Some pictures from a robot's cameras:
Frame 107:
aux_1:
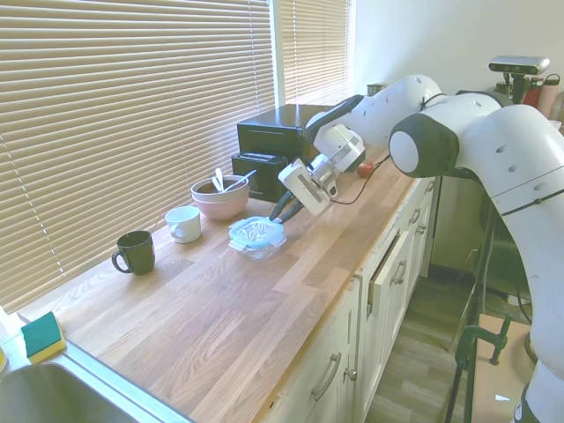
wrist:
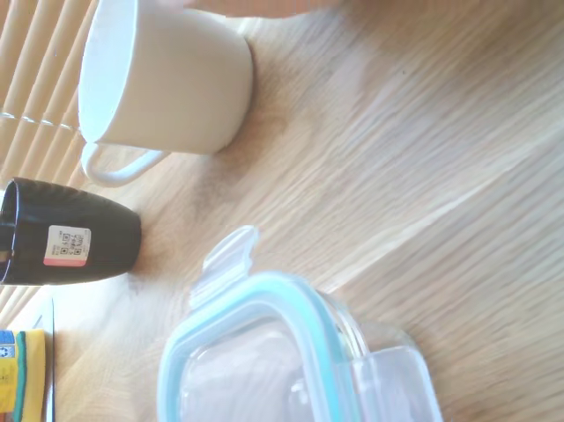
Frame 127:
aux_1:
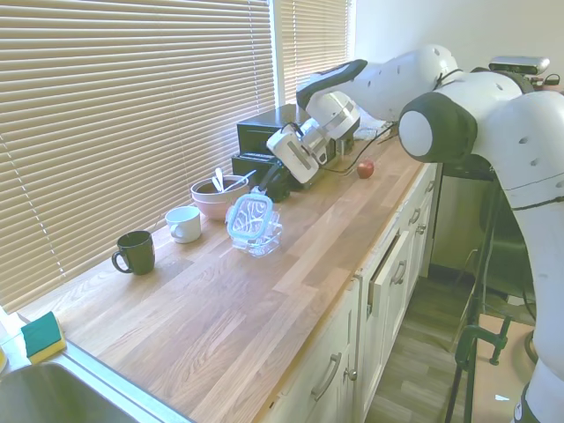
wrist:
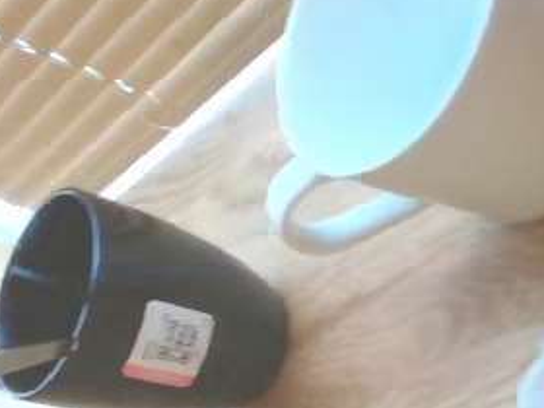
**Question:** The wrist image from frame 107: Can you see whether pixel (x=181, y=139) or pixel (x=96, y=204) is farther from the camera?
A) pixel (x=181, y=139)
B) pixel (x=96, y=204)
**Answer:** B

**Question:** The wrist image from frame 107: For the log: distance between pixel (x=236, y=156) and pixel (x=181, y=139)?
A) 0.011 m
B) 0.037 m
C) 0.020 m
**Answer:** B

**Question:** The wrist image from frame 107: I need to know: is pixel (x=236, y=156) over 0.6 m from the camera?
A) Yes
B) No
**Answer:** B

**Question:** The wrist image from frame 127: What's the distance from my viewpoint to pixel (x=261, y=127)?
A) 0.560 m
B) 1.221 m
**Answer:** A

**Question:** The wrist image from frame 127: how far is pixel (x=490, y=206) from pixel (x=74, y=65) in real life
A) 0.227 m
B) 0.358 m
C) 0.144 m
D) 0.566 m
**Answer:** B

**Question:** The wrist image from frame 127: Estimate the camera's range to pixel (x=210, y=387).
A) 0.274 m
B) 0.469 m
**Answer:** B

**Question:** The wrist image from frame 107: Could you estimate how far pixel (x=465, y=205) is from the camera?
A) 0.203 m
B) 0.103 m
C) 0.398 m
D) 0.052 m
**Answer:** A

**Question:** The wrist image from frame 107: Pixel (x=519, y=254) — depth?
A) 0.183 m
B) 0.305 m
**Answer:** A

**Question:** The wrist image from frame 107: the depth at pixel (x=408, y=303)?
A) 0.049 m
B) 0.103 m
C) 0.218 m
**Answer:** C

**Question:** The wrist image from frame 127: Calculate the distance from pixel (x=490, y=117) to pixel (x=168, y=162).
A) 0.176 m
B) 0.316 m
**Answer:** B

